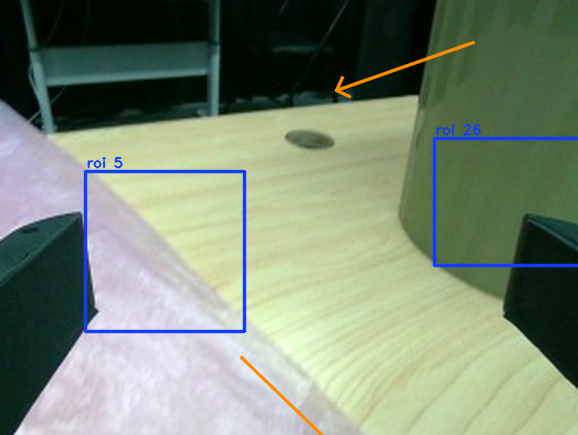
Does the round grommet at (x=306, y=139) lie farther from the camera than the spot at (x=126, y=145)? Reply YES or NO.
YES
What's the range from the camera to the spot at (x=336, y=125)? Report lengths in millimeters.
The spot at (x=336, y=125) lies at roughly 473 mm from the camera.
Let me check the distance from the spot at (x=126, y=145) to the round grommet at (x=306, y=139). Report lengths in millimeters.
The real-world distance between the spot at (x=126, y=145) and the round grommet at (x=306, y=139) is approximately 172 mm.
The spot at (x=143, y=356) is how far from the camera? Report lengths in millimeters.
Relative to the camera, the spot at (x=143, y=356) sits at a depth of 189 mm.
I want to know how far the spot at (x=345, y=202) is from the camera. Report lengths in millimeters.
The spot at (x=345, y=202) appears at a camera distance of 331 mm.
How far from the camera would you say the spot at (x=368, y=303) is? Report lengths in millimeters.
The spot at (x=368, y=303) has a depth from the camera of 238 mm.
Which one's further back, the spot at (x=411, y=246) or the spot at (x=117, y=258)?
As for the spot at (x=411, y=246) and the spot at (x=117, y=258), the farther away is the spot at (x=411, y=246).
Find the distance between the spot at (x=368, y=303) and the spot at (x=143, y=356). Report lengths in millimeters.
In the real scene, the spot at (x=368, y=303) and the spot at (x=143, y=356) are separated by 121 mm, point to point.
